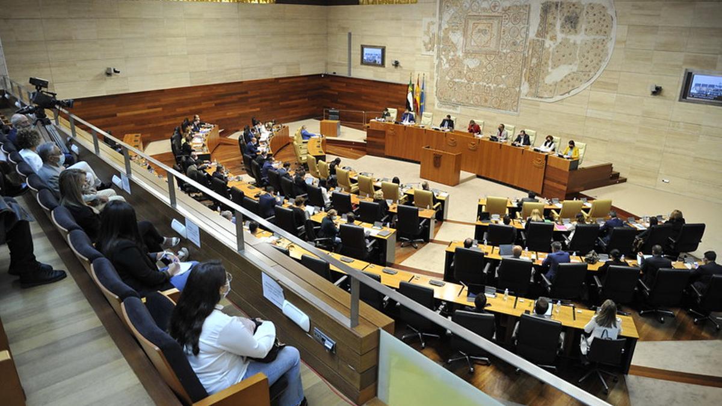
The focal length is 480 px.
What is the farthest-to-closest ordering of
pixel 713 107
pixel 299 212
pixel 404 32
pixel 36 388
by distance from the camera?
pixel 404 32, pixel 713 107, pixel 299 212, pixel 36 388

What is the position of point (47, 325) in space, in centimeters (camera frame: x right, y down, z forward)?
(-219, 85, 336)

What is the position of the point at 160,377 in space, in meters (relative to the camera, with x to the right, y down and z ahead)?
(-1.14, 0.99, 2.74)

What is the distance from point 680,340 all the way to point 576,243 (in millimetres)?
2171

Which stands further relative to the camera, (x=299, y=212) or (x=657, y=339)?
(x=299, y=212)

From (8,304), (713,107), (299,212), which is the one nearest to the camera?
(8,304)

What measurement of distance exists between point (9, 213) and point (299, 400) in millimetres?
2684

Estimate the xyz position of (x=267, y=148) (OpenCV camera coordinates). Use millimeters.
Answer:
(-2656, -1537, 13695)

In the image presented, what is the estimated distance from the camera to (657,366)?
5.87 m

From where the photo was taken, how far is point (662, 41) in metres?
11.3

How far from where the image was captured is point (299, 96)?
19297 millimetres

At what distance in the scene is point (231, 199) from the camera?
29.6 ft

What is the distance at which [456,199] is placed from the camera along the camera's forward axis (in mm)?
11672

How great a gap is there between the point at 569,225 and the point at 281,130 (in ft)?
32.5

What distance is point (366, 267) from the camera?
21.9 feet

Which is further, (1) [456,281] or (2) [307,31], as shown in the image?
(2) [307,31]

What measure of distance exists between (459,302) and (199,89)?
1315 cm

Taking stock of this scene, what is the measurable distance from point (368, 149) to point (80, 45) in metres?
8.63

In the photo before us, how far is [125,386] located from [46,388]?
1.50 feet

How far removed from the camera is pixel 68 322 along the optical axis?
339 centimetres

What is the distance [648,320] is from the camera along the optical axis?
6797mm

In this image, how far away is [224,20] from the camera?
16.1 metres

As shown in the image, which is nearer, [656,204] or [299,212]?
[299,212]
